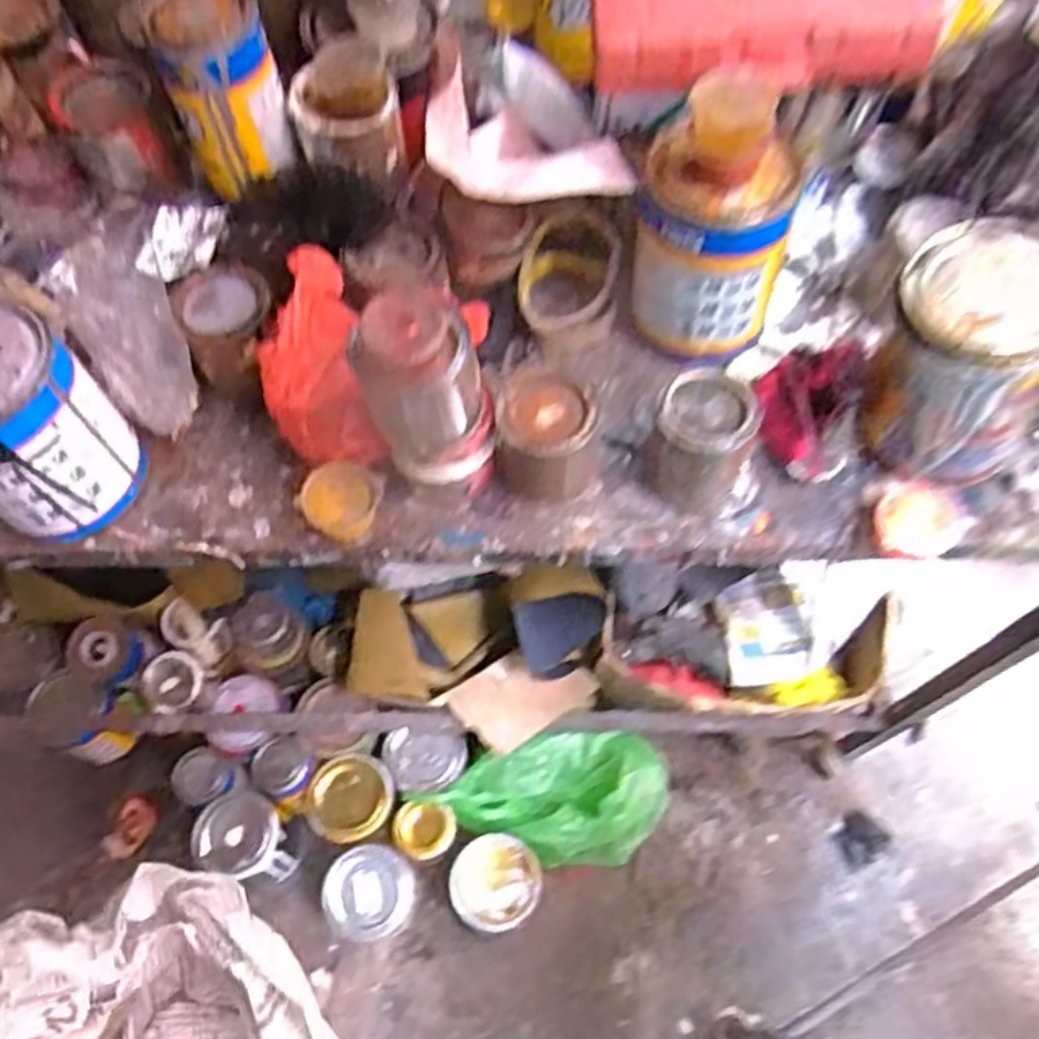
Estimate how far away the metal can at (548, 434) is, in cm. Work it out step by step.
Edges: (547, 367), (547, 502)
Physical size ≈ 9.2 cm
Apparent size = 502 − 367 = 135 px
Focal length ≈ 850 px
Depth = focal length × physical size ÷ apparent size = 850 × 9.2 ÷ 135 = 57.9 cm
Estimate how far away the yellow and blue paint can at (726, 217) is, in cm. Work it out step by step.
Edges: (745, 73), (681, 358)
Physical size ≈ 20.4 cm
Apparent size = √((745 − 681)² + (358 − 73)²) = 292 px
Depth = focal length × physical size ÷ apparent size = 850 × 20.4 ÷ 292 = 59.4 cm
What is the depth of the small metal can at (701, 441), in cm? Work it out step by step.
Edges: (722, 370), (680, 510)
Physical size ≈ 9.9 cm
Apparent size = √((722 − 680)² + (510 − 370)²) = 146 px
Depth = focal length × physical size ÷ apparent size = 850 × 9.9 ÷ 146 = 57.6 cm
